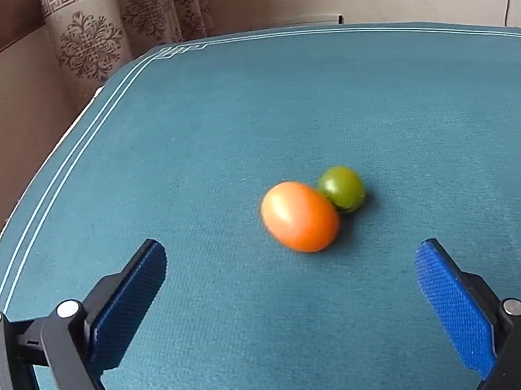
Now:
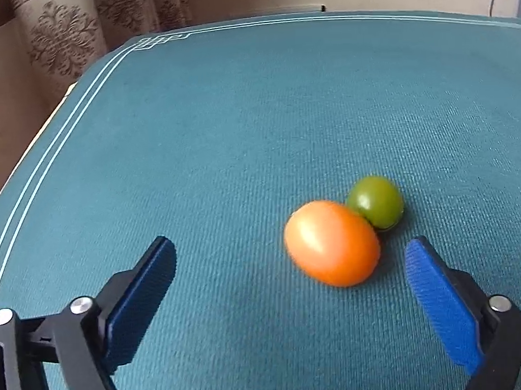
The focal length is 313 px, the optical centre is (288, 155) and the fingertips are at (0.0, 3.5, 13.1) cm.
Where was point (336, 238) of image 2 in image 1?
[300, 209]
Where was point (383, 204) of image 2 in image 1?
[346, 188]
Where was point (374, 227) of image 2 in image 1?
[336, 206]
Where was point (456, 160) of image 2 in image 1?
[427, 158]
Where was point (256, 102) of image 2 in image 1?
[257, 106]
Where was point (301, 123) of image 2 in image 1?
[294, 124]
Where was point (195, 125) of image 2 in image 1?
[203, 125]
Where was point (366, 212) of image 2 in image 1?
[331, 194]
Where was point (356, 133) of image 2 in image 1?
[339, 132]
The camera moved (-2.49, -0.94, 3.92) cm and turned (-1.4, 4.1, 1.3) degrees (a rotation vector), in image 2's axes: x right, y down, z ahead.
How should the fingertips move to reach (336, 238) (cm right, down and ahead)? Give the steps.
Same point in image 1: (300, 209)
Lens distortion: small
Without the rotation = (300, 209) rotated by (1.4, -4.1, -1.3) degrees = (279, 201)
Disparity in x = 279 − 336 = -57 px
Pixels from centre = 279 − 288 = -9 px
Depth = (focal length × move right − pixels from centre × move ahead) ÷ disparity = (313 × (-2.49) − (-9) × 3.92) ÷ (-57) = (-779.37 − (-35.28)) ÷ (-57) = -744.09 ÷ (-57) = 13.1 cm
Right of the camera ≈ 2.1 cm
Down from the camera ≈ 3.6 cm
From the fingertips = (right, down, depth) − fingertips = (2.1, 3.6, 13.1) − (0.0, 3.5, 13.1) = (2.1, 0.1, 0.0) cm
Between the fingers? maybe
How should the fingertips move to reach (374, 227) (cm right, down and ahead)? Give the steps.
Same point in image 1: (336, 206)
Lens distortion: small
Without the rotation = (336, 206) rotated by (1.4, -4.1, -1.3) degrees = (314, 197)
Disparity in x = 314 − 374 = -60 px
Pixels from centre = 314 − 288 = 26 px
Depth = (focal length × move right − pixels from centre × move ahead) ÷ disparity = (313 × (-2.49) − 26 × 3.92) ÷ (-60) = (-779.37 − 101.92) ÷ (-60) = -881.29 ÷ (-60) = 14.7 cm
Right of the camera ≈ 4.2 cm
Down from the camera ≈ 3.5 cm
From the fingertips = (right, down, depth) − fingertips = (4.2, 3.5, 14.7) − (0.0, 3.5, 13.1) = (4.2, 0.0, 1.6) cm
Between the fingers? no
